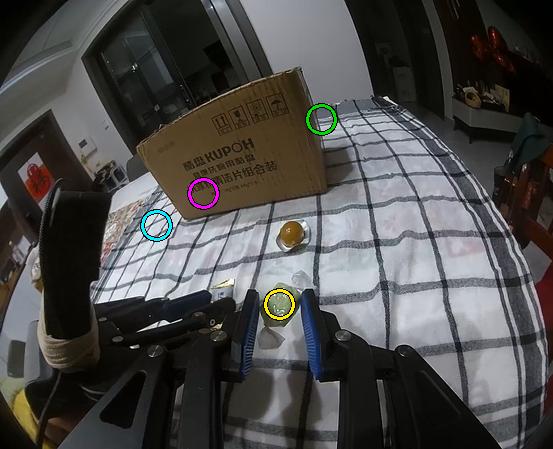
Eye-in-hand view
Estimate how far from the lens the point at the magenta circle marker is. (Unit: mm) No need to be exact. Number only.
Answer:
281
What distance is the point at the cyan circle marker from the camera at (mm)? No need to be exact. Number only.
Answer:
385
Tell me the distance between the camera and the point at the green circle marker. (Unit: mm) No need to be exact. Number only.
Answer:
470
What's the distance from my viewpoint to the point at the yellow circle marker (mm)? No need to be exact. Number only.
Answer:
122
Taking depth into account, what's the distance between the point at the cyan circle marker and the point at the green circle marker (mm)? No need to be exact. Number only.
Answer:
456
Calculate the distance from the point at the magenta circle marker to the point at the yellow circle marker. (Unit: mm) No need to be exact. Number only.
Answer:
217
